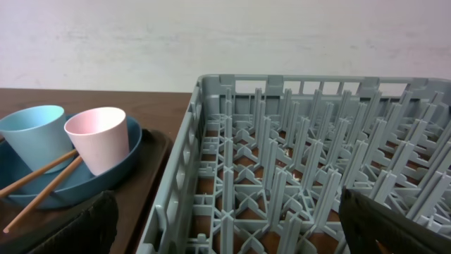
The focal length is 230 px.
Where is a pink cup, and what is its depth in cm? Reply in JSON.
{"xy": [88, 137], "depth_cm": 28.1}
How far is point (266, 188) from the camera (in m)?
0.304
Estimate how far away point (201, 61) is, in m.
0.570
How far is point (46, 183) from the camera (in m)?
0.320
